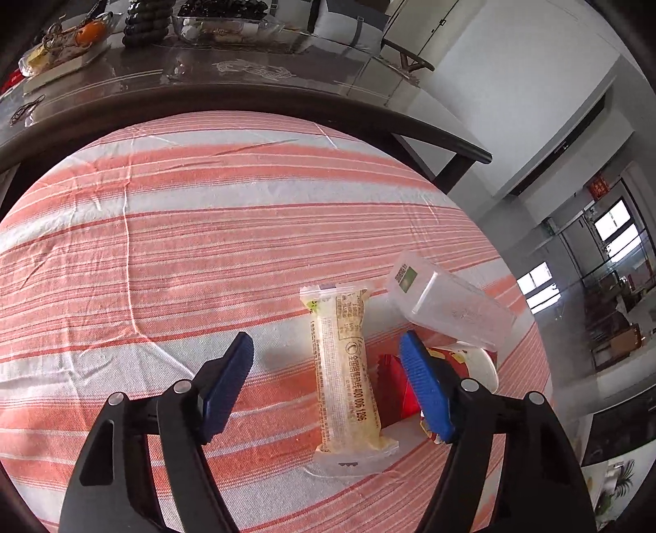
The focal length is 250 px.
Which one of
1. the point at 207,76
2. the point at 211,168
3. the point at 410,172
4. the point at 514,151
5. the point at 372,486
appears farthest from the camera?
the point at 514,151

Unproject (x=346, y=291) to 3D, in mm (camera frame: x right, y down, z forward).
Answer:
(11, 9, 140)

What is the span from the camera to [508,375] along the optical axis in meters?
0.20

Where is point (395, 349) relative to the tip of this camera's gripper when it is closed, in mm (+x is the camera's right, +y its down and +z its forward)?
(46, 16, 30)

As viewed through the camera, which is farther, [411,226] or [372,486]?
[411,226]

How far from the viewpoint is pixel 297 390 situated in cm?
12.3

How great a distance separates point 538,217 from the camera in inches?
96.68

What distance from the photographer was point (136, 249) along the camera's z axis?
12.1 centimetres

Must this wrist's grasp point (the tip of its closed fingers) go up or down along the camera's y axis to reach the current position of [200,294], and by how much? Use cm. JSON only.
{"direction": "up", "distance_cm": 2.4}

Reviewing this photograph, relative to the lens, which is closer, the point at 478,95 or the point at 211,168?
the point at 211,168

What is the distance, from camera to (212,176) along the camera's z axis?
17.0cm

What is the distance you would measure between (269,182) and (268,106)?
0.439 feet

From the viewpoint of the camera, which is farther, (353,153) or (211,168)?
(353,153)

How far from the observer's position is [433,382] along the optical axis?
77mm

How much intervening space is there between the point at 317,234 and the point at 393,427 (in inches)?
5.59

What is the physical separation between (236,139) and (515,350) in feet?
1.22

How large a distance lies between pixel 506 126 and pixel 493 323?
2494mm

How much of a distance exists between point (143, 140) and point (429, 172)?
788 mm

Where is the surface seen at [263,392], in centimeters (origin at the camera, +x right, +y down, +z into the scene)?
(-3.3, 6.0, 11.7)

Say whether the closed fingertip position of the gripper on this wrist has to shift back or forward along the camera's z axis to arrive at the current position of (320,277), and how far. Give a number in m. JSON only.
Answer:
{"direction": "forward", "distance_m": 0.035}

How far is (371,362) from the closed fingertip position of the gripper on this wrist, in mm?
39

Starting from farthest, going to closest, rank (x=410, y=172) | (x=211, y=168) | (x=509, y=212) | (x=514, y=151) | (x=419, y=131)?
(x=509, y=212) > (x=514, y=151) > (x=419, y=131) > (x=410, y=172) > (x=211, y=168)

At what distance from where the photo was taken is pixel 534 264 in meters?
1.69

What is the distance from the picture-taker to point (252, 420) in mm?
107

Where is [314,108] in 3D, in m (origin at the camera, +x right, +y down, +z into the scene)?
(-0.017, -0.212, 0.270)

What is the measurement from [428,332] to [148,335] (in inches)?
7.30

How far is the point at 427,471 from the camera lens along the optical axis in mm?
121
